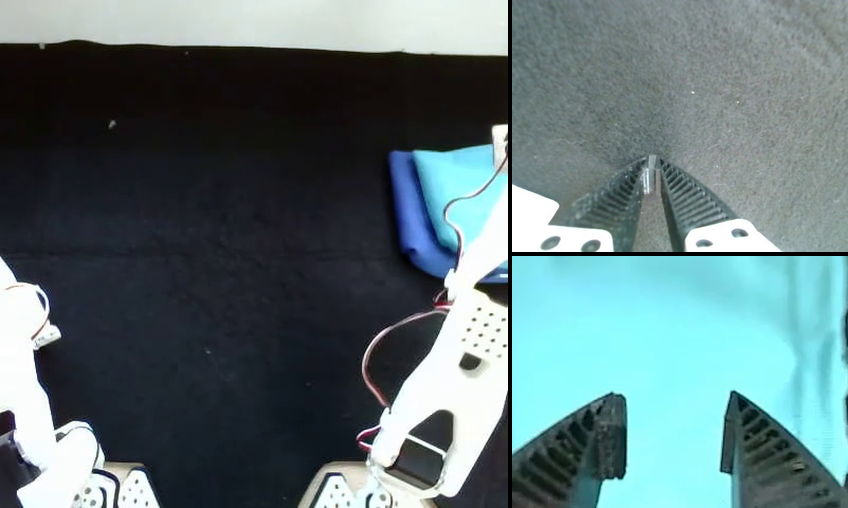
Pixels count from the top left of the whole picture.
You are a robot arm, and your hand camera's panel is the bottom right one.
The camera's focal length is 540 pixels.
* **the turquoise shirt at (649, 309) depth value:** 245 mm
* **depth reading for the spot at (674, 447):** 249 mm
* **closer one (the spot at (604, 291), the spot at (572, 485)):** the spot at (572, 485)
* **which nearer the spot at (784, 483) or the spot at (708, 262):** the spot at (784, 483)
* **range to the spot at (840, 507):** 98 mm
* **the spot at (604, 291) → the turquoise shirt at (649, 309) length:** 22 mm
